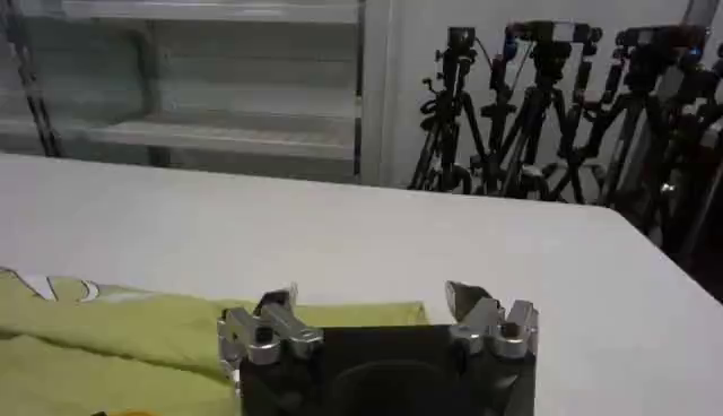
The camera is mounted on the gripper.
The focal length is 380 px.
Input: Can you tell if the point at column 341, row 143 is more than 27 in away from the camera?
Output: Yes
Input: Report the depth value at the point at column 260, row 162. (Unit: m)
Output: Approximately 1.536 m.
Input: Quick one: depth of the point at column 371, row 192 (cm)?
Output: Close to 61.0 cm.
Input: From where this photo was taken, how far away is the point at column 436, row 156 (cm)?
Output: The depth is 116.7 cm.
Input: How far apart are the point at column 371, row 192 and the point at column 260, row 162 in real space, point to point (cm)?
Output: 104.2 cm or so.
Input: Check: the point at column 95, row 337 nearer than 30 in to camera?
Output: Yes
